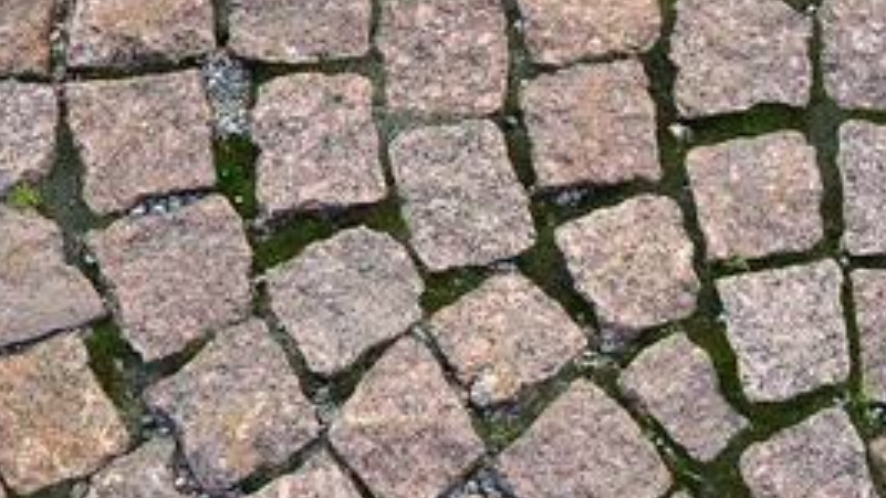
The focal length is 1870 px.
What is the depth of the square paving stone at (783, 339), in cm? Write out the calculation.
Opposite edges: (774, 268), (795, 397)
Physical size: about 26.3 cm
Size in pixels = sqrt((795 - 774)^2 + (397 - 268)^2) = 131 px
Distance = focal length * physical size / size in pixels = 1870 * 26.3 / 131 = 375.4 cm
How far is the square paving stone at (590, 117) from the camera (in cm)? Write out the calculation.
Opposite edges: (524, 124), (656, 124)
Physical size: about 27.5 cm
Size in pixels = 656 - 524 = 132 px
Distance = focal length * physical size / size in pixels = 1870 * 27.5 / 132 = 389.6 cm
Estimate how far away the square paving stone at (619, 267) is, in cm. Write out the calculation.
Opposite edges: (611, 205), (655, 329)
Physical size: about 26.6 cm
Size in pixels = sqrt((655 - 611)^2 + (329 - 205)^2) = 132 px
Distance = focal length * physical size / size in pixels = 1870 * 26.6 / 132 = 376.8 cm
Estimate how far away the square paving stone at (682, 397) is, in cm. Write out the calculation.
Opposite edges: (643, 349), (733, 441)
Physical size: about 25.6 cm
Size in pixels = sqrt((733 - 643)^2 + (441 - 349)^2) = 129 px
Distance = focal length * physical size / size in pixels = 1870 * 25.6 / 129 = 371.1 cm
